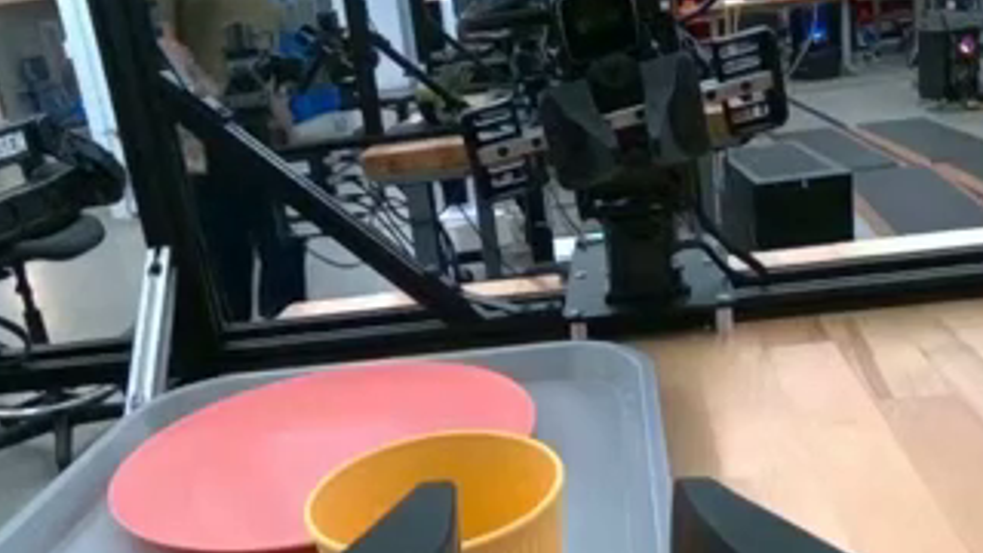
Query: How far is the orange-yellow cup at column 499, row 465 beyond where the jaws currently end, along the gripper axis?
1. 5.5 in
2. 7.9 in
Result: 2
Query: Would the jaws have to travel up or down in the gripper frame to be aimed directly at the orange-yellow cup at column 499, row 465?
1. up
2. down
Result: 2
